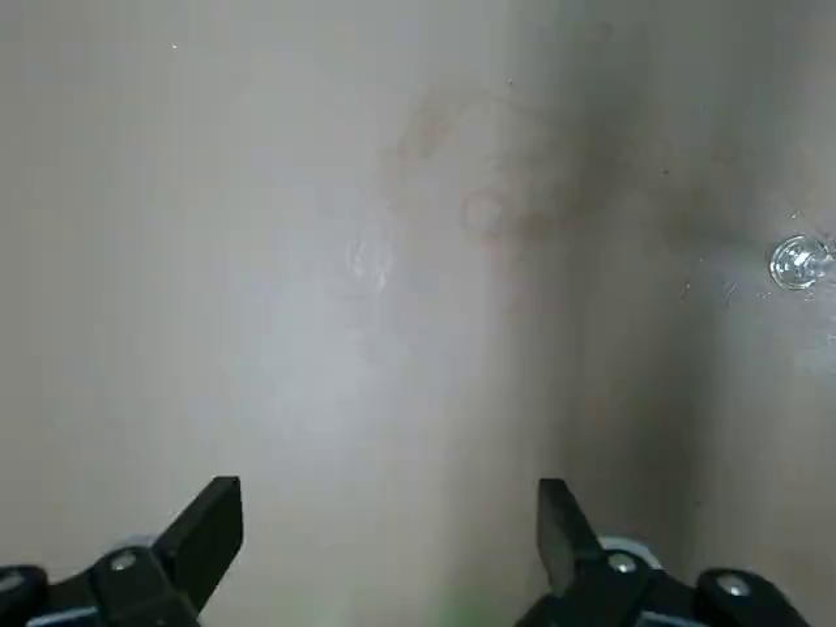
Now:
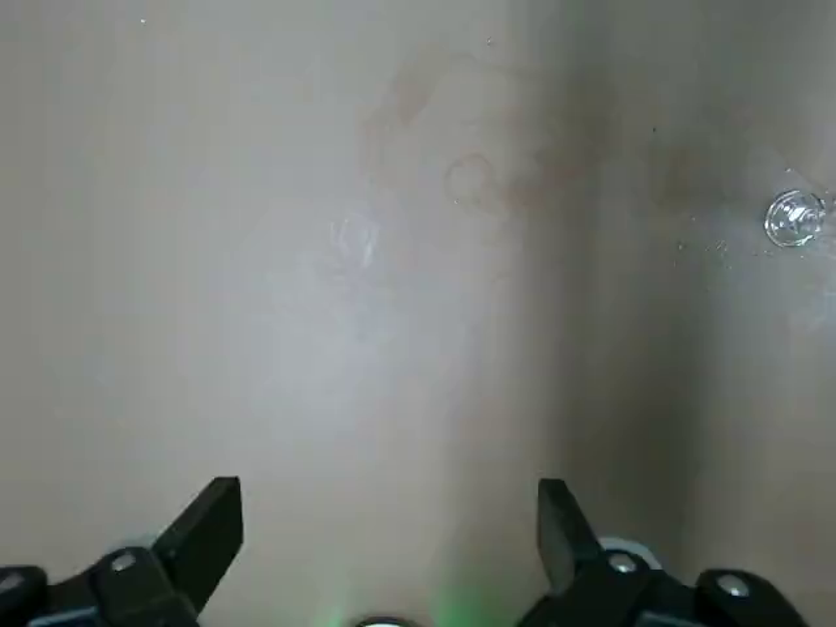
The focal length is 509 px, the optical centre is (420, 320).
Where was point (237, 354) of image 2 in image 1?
[245, 369]
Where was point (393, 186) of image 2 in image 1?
[409, 213]
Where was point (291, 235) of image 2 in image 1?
[307, 256]
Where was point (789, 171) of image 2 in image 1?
[794, 218]
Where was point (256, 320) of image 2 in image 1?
[267, 337]
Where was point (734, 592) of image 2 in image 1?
on the gripper
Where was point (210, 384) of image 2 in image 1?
[218, 398]
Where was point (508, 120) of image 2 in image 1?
[524, 155]
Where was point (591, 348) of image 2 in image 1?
[595, 379]
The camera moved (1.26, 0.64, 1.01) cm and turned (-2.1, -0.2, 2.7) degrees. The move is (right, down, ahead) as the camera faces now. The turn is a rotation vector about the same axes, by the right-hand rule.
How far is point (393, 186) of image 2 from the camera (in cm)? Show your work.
Match in image 1: (409, 213)
Lens distortion: small
Corrected for the turn = (409, 213) rotated by (2.1, 0.2, -2.7) degrees = (405, 194)
Disparity in x = 405 − 393 = 12 px
Pixels from centre = 405 − 420 = -15 px
Depth = (focal length × move right − pixels from centre × move ahead) ÷ disparity = (509 × 1.26 − (-15) × 1.01) ÷ 12 = (641.34 − (-15.15)) ÷ 12 = 656.49 ÷ 12 = 54.7 cm
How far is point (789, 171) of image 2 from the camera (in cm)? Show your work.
Match in image 1: (794, 218)
Lens distortion: small
Corrected for the turn = (794, 218) rotated by (2.1, 0.2, -2.7) degrees = (794, 180)
Disparity in y = 180 − 171 = 9 px, too small to triangulate
Depth ≈ 52.7 cm
